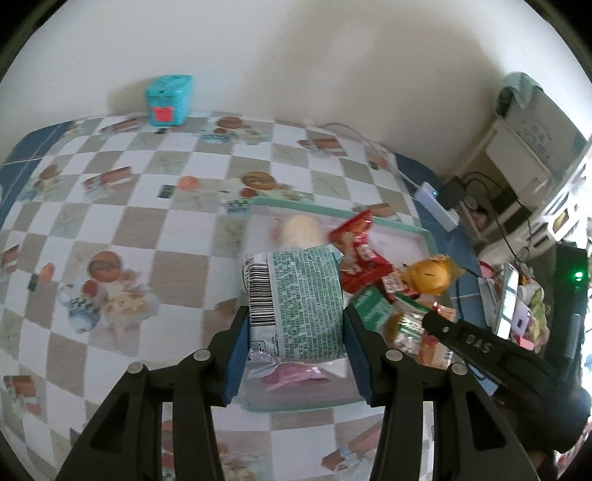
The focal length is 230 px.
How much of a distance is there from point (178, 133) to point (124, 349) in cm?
35.6

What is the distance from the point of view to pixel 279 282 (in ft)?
0.369

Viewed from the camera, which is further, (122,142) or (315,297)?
(122,142)

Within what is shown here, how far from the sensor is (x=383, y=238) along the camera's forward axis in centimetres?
33.7

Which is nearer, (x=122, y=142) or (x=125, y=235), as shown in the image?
(x=125, y=235)

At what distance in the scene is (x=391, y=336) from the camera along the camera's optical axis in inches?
9.04

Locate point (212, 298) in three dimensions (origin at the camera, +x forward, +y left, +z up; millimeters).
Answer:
(220, 86, -59)

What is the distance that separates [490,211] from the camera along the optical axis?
2.010ft

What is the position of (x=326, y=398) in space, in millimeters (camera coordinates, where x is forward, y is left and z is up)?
(191, -31, -160)

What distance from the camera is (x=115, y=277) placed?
0.194m

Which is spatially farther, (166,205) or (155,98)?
(155,98)

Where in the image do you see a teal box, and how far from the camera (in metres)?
(168, 100), 0.300 metres

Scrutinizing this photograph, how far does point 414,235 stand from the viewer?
347 millimetres

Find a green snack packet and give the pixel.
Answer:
[296,300]

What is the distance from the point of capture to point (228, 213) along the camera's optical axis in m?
0.282

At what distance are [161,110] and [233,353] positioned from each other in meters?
0.432

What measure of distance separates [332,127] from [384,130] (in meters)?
0.134

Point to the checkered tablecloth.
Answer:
(109,206)

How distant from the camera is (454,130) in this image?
461 mm

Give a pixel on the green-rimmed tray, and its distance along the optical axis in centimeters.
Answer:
[420,231], 34.0 centimeters

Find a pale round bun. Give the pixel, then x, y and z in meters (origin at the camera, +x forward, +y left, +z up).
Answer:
[302,230], at (0.247, -0.007, 0.010)

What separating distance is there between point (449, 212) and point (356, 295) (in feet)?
1.103
